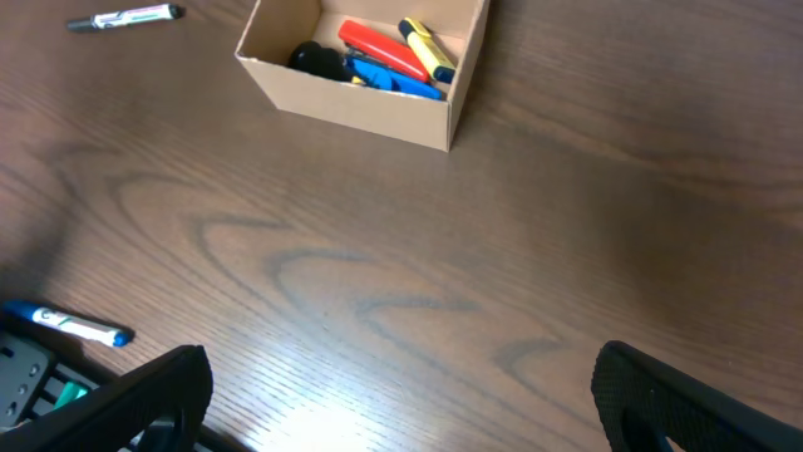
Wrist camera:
(1) Assuming the lens faces north, is the blue pen at (95,332) east or west of the red marker at (364,38)?
Options: east | west
Solution: west
(2) From the camera's view, to which side is the blue pen at (95,332) displaced from the gripper, left or right?
Options: right | left
Solution: left
